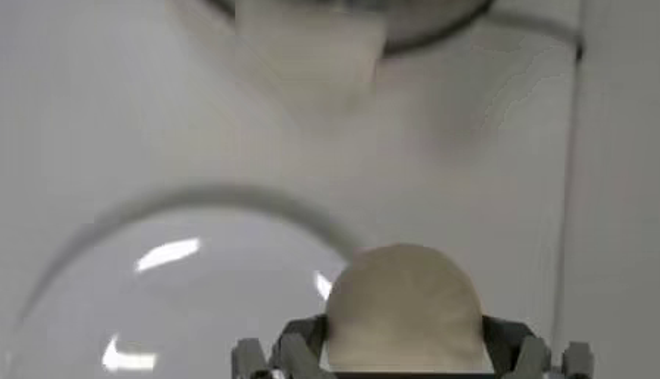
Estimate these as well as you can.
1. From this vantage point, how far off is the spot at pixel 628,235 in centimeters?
approx. 42.2 cm
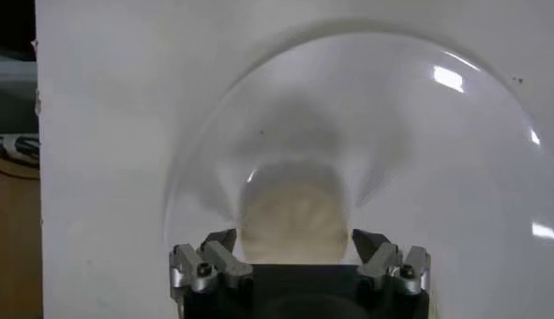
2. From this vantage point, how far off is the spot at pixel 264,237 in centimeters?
approx. 24.9 cm
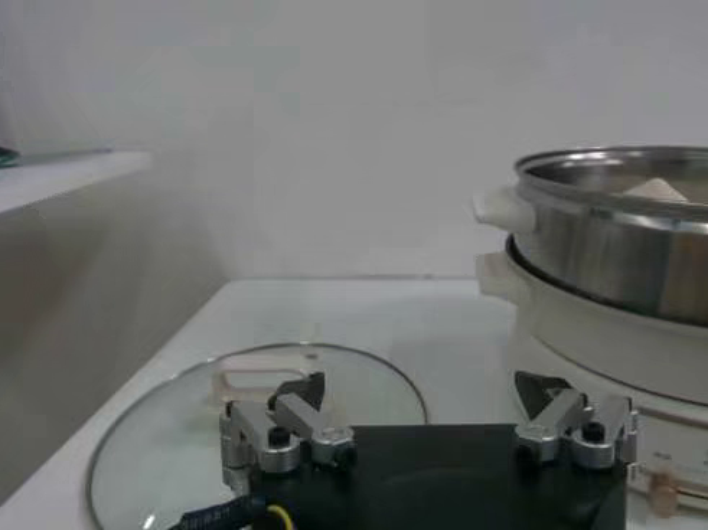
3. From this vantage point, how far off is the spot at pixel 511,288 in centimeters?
approx. 37.4 cm
